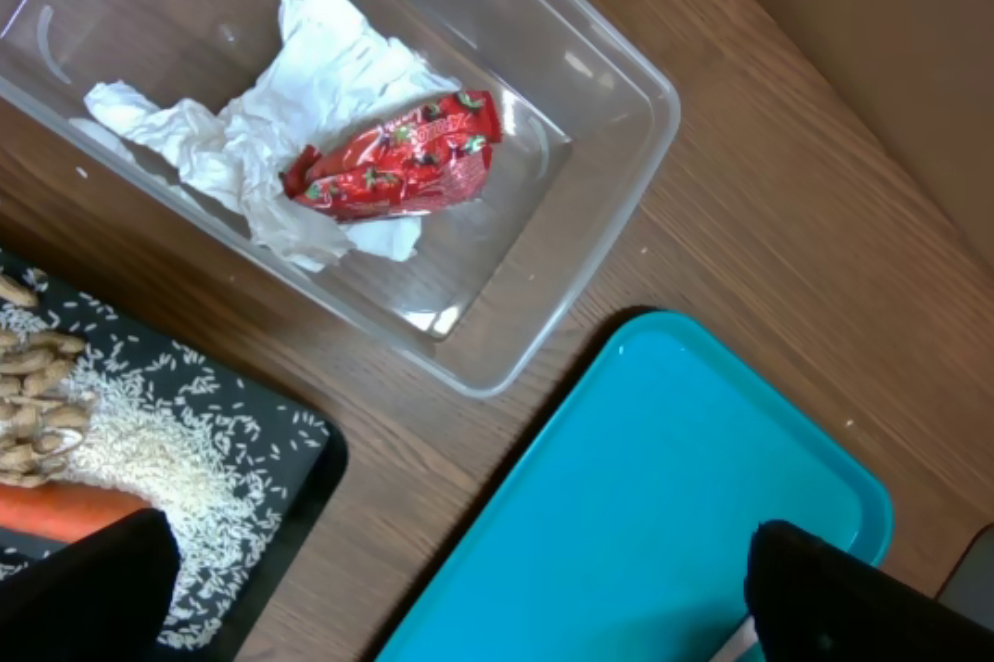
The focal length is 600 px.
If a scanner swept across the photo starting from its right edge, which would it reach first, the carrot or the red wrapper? the red wrapper
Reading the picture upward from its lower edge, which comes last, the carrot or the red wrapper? the red wrapper
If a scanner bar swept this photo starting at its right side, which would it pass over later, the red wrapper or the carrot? the carrot
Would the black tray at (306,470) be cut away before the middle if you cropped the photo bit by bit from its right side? no
